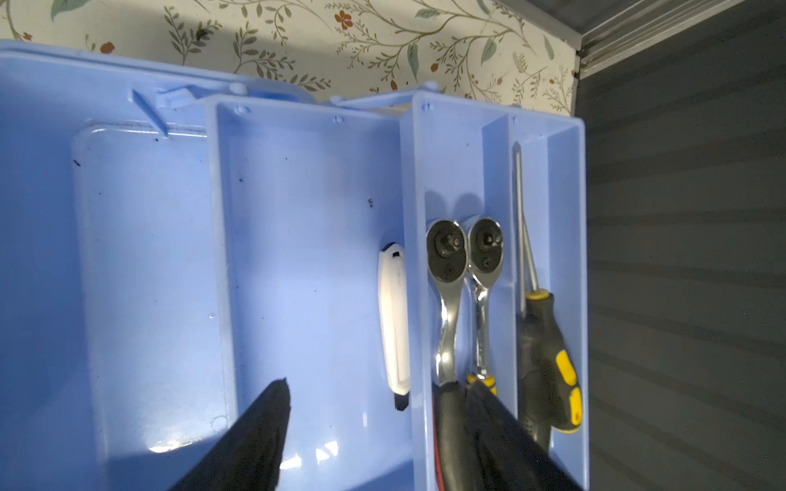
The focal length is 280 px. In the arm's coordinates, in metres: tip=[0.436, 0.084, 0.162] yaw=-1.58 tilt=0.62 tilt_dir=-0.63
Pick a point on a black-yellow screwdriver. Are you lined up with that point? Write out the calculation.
Black-yellow screwdriver: pixel (549, 393)
Going straight down, the gripper lands at: (326, 333)
Gap right in the picture ~ 0.121 m
Gap up in the picture ~ -0.033 m
Picture right, in the arm's axes = (cos(yaw), sin(yaw)) = (cos(-1.58), sin(-1.58)) = (-0.009, -1.000)
Picture up, in the arm's axes = (-sin(yaw), cos(yaw)) = (1.000, -0.009)
Move = gap right * picture right + gap up * picture up = 0.121 * (-0.009, -1.000) + (-0.033) * (1.000, -0.009) = (-0.034, -0.121) m
New position = tip + move = (0.436, 0.084) + (-0.034, -0.121) = (0.402, -0.037) m
Length of the move = sqrt((-0.034)**2 + (-0.121)**2) = 0.126 m
Lined up (within 0.02 m)? 0.126 >= 0.02, so no
